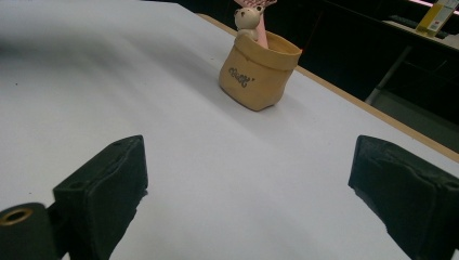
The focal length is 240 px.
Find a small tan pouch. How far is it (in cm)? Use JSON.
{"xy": [257, 68], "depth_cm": 26.0}
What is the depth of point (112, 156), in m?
0.072
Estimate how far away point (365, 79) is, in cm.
152.8
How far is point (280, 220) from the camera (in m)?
0.175
